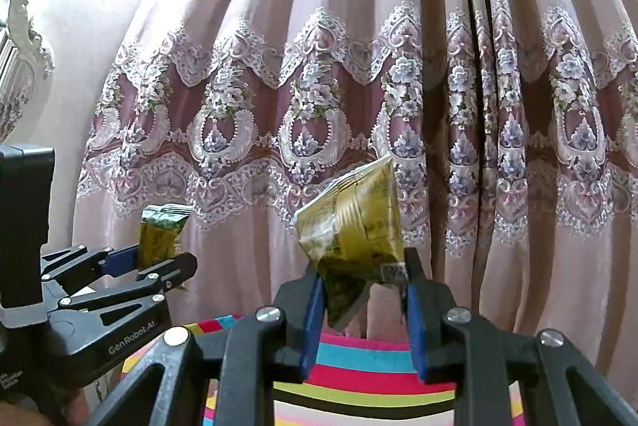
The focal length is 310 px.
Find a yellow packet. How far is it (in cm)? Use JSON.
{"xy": [348, 230], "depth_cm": 10.7}
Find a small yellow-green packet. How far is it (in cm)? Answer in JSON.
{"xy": [151, 239], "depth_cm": 18.5}
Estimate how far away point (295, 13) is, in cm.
88.9
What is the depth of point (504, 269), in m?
0.636
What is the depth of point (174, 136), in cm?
81.9
